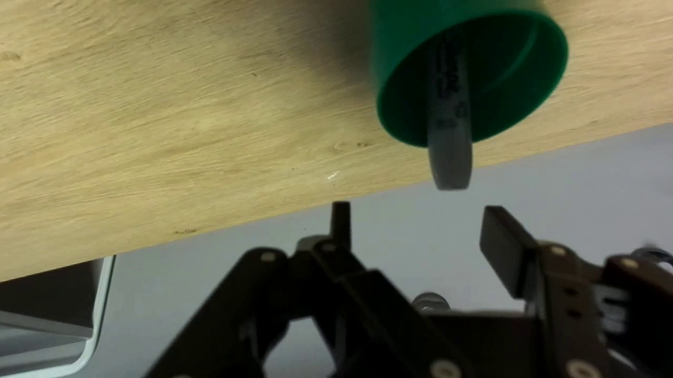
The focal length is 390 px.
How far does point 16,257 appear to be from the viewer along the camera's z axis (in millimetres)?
442

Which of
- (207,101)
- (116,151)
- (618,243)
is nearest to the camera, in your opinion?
(207,101)

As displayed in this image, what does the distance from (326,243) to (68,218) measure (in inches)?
14.68

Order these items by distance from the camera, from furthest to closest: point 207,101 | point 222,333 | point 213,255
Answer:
point 213,255 > point 207,101 > point 222,333

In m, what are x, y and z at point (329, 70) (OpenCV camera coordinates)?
(-0.006, -0.082, 0.263)

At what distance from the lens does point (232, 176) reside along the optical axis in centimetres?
35.7

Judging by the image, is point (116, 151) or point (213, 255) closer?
point (116, 151)

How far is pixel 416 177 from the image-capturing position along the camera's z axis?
39.9cm

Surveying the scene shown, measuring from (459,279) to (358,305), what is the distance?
572 millimetres

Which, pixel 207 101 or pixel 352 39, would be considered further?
pixel 207 101

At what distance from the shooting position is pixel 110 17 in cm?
21.2

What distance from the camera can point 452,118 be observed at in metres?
0.156

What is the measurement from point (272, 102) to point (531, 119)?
22.4 cm

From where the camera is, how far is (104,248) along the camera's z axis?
451mm

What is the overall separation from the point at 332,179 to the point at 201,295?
0.504 m

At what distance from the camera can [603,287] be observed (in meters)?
0.112

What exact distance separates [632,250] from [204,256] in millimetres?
752

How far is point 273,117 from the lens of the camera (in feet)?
0.973

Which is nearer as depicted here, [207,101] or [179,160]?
[207,101]

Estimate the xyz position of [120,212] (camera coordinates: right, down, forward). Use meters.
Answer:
(-0.219, 0.023, 0.387)

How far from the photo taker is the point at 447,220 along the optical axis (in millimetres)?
654

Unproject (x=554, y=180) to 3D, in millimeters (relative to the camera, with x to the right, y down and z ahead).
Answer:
(363, -15, 649)

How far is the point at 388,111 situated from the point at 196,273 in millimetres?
708
